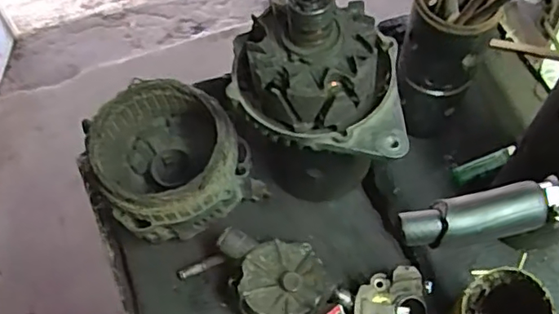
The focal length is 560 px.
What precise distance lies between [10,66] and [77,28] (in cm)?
28.9

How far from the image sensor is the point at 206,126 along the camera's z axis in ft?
1.96

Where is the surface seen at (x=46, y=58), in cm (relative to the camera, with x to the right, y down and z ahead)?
(-88.3, -36.9, 231.9)

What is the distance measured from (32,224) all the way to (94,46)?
0.94 meters

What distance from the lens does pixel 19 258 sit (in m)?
1.54

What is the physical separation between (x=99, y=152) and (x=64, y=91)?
55.76 inches

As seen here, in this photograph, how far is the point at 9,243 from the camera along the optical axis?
1.56 meters

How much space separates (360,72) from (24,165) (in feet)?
5.03

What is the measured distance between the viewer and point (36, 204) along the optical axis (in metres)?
1.63

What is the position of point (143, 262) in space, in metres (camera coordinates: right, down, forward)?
(-0.139, 0.110, 0.589)

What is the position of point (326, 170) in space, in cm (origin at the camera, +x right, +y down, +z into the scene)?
(4.8, 1.5, 56.1)

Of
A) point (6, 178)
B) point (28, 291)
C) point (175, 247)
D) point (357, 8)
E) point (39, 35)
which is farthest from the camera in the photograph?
point (39, 35)

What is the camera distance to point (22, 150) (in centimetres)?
177.9

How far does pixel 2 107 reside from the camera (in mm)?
1850

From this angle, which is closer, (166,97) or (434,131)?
(166,97)

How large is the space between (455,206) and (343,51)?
173mm

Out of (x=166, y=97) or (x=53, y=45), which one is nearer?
(x=166, y=97)

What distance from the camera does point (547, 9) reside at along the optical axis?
1.808 feet

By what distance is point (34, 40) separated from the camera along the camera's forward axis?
7.606ft

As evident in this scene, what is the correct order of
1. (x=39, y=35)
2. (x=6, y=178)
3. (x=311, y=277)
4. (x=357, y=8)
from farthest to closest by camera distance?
(x=39, y=35)
(x=6, y=178)
(x=311, y=277)
(x=357, y=8)

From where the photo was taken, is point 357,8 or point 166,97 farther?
point 166,97

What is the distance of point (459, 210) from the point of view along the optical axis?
0.33m

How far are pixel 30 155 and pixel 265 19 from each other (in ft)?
4.89
